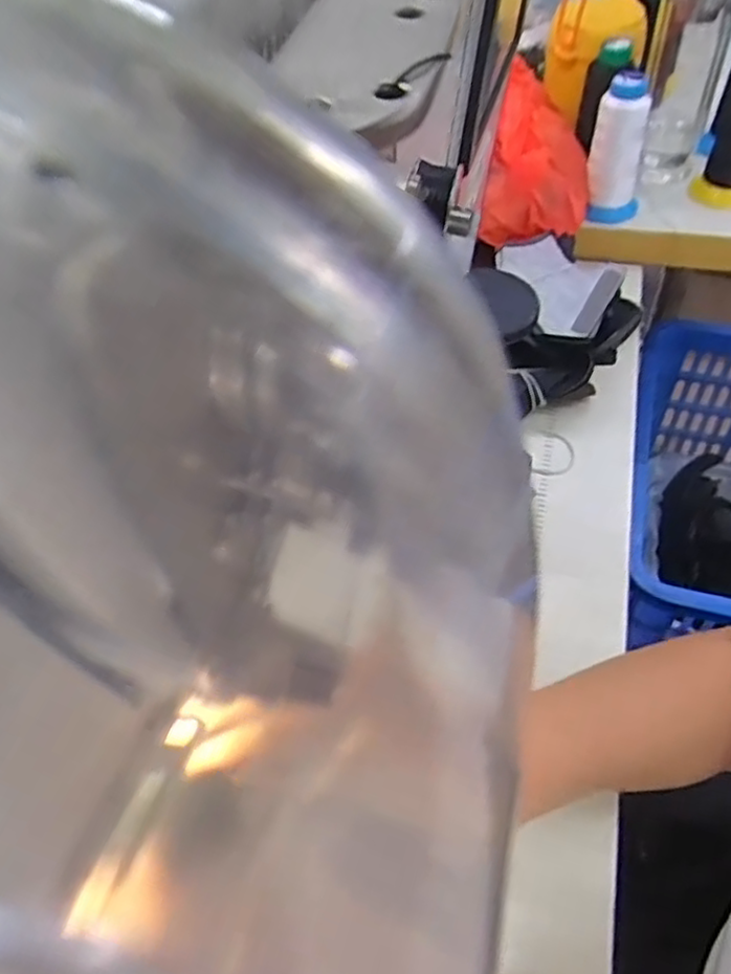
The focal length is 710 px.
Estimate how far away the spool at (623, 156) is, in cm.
67.1
